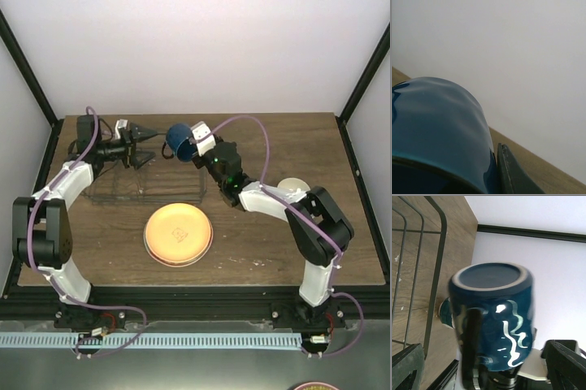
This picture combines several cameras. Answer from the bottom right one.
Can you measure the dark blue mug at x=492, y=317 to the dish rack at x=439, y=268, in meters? 0.162 m
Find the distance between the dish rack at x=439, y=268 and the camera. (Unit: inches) 9.9 in
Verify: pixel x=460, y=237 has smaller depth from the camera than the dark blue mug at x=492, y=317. No
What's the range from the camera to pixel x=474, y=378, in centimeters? 11.5 cm
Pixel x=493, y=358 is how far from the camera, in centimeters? 14.1 cm
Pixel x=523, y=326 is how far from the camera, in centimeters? 13.9 cm
